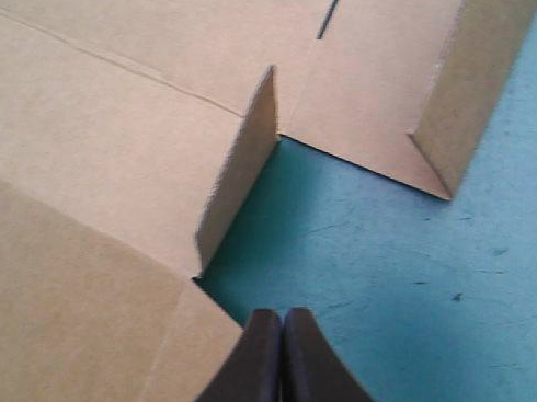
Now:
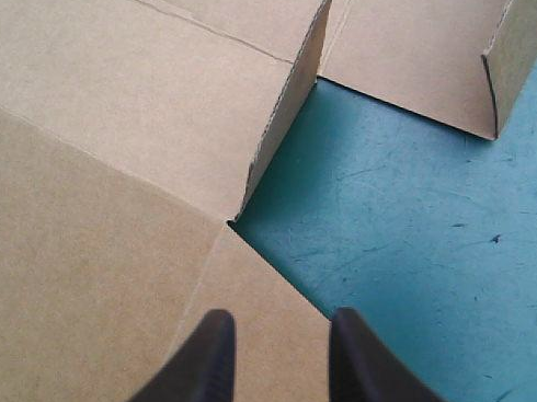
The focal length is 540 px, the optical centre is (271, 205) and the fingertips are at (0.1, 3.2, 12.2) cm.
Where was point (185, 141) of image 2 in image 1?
[153, 198]
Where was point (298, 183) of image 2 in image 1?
[264, 238]
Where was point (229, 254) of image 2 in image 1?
[194, 310]
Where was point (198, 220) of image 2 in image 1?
[164, 276]
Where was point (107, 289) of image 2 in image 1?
[79, 342]
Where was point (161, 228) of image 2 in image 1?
[129, 283]
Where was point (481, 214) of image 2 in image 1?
[442, 272]
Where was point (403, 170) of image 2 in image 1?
[365, 227]
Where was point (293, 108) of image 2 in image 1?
[251, 168]
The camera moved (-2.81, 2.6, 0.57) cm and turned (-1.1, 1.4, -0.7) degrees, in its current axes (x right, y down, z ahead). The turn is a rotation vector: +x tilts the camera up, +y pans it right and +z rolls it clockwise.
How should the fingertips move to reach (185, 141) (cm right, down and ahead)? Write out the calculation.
Same point in image 1: (153, 198)
Lens distortion: small
With the camera's turn undone = (153, 198) rotated by (1.1, -1.4, 0.7) degrees = (139, 186)
Parallax in x = 139 - 185 = -46 px
Pixels from centre = 139 - 271 = -132 px
Depth = (focal length · move right - pixels from centre · move ahead) / parallax = (540 · (-2.81) - (-132) · 0.57) / (-46) = (-1517.4 - (-75.24)) / (-46) = -1442.16 / (-46) = 31.4 cm
Right of the camera = (x - centre x) · depth / focal length = (185 - 271) · 31.4 / 540 = -5.0 cm
Down from the camera = (y - centre y) · depth / focal length = (141 - 205) · 31.4 / 540 = -3.7 cm
Offset = (right, down, depth) - fingertips = (-5.0, -3.7, 31.4) - (0.1, 3.2, 12.2) = (-5.1, -6.9, 19.2) cm
Between the fingers? no
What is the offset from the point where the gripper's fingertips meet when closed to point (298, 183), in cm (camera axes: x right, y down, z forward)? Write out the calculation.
Same point in image 1: (264, 238)
Lens distortion: small
With the camera's turn undone = (264, 238) rotated by (1.1, -1.4, 0.7) degrees = (250, 227)
Parallax in x = 250 - 298 = -48 px
Pixels from centre = 250 - 271 = -21 px
Depth = (focal length · move right - pixels from centre · move ahead) / parallax = (540 · (-2.81) - (-21) · 0.57) / (-48) = (-1517.4 - (-11.97)) / (-48) = -1505.43 / (-48) = 31.4 cm
Right of the camera = (x - centre x) · depth / focal length = (298 - 271) · 31.4 / 540 = 1.6 cm
Down from the camera = (y - centre y) · depth / focal length = (183 - 205) · 31.4 / 540 = -1.3 cm
Offset = (right, down, depth) - fingertips = (1.6, -1.3, 31.4) - (0.1, 3.2, 12.2) = (1.5, -4.5, 19.2) cm
Between the fingers? no
